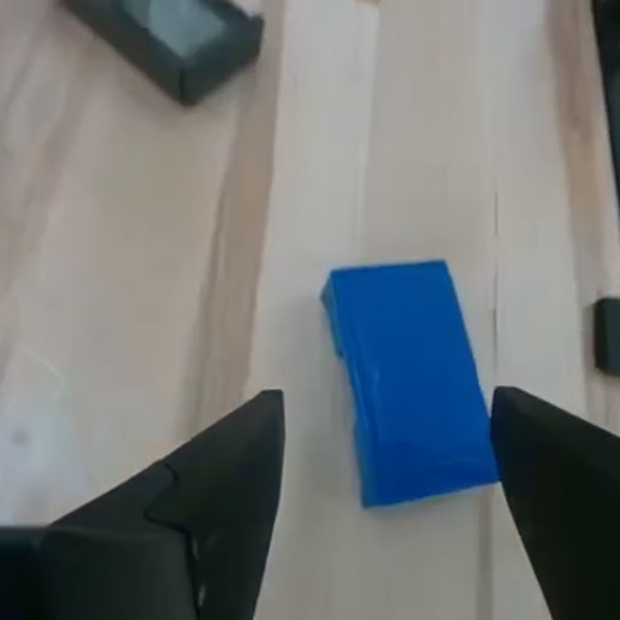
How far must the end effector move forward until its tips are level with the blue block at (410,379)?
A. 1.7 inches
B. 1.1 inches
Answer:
A.
